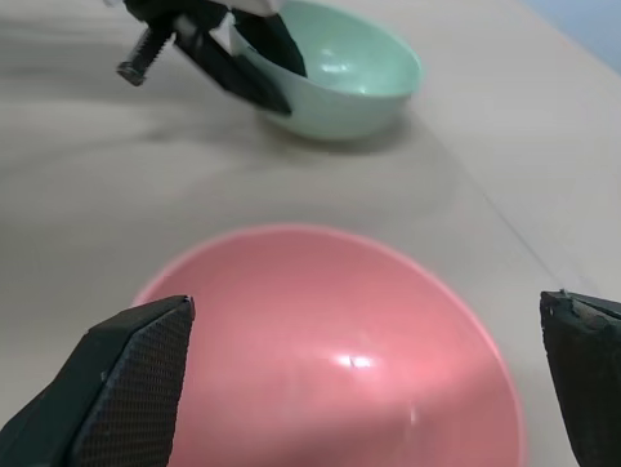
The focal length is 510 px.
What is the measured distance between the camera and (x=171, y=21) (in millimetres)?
261

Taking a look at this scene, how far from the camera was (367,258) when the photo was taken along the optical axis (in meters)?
0.22

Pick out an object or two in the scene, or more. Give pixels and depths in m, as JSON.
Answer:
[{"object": "green bowl", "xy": [349, 69], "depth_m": 0.382}]

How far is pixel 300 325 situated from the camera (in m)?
0.22

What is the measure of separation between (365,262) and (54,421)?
6.77 inches

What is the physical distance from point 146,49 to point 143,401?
0.779ft

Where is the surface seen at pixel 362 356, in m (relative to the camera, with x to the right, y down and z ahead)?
(0.023, 0.055, 0.225)

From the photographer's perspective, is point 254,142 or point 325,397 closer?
point 325,397

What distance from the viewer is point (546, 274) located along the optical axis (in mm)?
315

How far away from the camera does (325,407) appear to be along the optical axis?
20.9cm

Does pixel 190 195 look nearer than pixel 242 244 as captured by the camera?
No

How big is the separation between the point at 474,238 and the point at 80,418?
0.960 feet

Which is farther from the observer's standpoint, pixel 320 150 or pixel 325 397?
pixel 320 150

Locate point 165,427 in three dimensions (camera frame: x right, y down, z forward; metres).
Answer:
(-0.025, 0.033, 0.086)

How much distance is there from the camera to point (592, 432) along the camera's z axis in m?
0.08

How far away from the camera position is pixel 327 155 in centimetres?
33.9

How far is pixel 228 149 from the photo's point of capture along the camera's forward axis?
1.030ft
